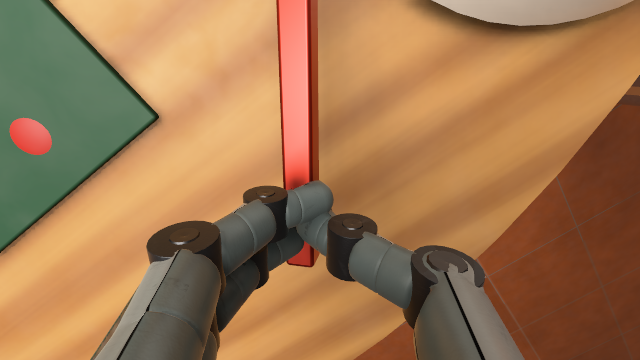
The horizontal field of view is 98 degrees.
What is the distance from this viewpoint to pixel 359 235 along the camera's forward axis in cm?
9.7

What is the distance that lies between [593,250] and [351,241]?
1626 millimetres

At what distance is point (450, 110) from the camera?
18.1cm

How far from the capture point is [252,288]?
0.102 meters

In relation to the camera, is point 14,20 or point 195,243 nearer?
point 195,243

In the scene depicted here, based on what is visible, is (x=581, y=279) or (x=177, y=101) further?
(x=581, y=279)

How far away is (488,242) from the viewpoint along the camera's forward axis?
0.221 meters

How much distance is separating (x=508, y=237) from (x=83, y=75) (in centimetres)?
137.0

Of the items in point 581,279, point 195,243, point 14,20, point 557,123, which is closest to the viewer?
point 195,243

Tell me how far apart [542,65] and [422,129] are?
0.265 ft

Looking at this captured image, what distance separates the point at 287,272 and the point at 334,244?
0.133 m

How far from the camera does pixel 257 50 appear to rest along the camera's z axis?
0.160m

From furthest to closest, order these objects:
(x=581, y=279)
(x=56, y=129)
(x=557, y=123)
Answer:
(x=581, y=279), (x=557, y=123), (x=56, y=129)

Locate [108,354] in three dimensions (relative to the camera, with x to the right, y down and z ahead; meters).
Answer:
(-0.034, 0.028, 0.045)

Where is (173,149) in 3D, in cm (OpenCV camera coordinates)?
(-9.3, -1.9, 17.8)

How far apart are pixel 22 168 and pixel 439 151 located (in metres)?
0.263

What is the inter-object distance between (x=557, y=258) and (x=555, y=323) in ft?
1.318

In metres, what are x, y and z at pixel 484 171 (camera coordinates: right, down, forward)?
(0.116, -0.006, 0.198)

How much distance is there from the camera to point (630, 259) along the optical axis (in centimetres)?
123.6

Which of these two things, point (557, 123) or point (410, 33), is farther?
point (557, 123)

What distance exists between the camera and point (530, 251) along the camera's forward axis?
3.878ft

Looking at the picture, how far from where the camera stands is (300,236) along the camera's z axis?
12.6cm

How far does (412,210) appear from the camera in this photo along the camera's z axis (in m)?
0.206
